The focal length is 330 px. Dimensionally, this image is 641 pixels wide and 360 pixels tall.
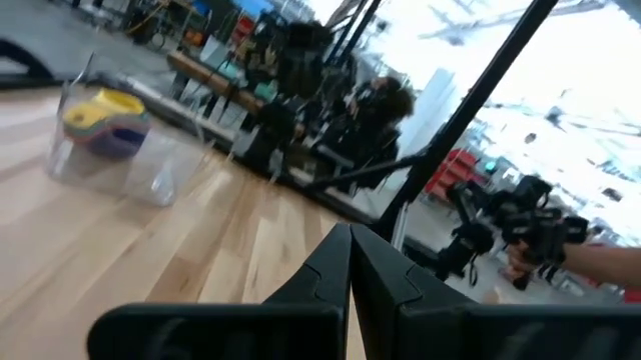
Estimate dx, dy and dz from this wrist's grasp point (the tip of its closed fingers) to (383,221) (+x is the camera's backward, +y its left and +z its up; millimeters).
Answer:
(-714, -143, -79)

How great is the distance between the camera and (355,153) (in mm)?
2116

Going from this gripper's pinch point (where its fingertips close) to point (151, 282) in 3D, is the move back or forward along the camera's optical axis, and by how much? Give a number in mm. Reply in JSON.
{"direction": "forward", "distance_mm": 206}

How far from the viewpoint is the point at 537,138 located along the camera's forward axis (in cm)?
438.5

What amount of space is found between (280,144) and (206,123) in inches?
8.94

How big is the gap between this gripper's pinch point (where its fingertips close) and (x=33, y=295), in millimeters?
275

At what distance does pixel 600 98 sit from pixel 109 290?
4.822 m

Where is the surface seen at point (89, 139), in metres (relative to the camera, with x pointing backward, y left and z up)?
(-0.356, 0.258, 0.048)

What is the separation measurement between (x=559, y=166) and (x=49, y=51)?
5.887m

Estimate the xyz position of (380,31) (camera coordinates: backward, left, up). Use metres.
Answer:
(-4.792, -0.850, 2.245)

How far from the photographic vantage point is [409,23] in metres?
4.602

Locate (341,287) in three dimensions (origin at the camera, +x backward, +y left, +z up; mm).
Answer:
(-64, -4, -21)

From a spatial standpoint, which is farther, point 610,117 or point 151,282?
point 610,117

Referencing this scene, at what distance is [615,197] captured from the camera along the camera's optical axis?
4045 millimetres

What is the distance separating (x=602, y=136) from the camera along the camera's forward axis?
404.5 centimetres

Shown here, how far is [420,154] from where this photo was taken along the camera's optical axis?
0.765 metres

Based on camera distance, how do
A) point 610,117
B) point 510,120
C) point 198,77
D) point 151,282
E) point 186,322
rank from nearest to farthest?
point 186,322, point 151,282, point 198,77, point 610,117, point 510,120

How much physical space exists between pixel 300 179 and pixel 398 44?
4569 mm

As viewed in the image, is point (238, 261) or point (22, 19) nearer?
point (238, 261)

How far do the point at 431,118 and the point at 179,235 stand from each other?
4797 millimetres

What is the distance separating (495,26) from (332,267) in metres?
4.927

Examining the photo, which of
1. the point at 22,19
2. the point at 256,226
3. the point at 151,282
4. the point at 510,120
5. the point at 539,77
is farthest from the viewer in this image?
the point at 510,120

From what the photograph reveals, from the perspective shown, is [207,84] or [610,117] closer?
[207,84]

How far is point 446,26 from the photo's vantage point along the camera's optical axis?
4489 millimetres

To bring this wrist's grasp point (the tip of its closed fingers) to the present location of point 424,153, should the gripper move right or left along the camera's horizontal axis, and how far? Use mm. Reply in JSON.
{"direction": "right", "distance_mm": 228}

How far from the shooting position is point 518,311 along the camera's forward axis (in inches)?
1.39

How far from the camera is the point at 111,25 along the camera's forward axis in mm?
4779
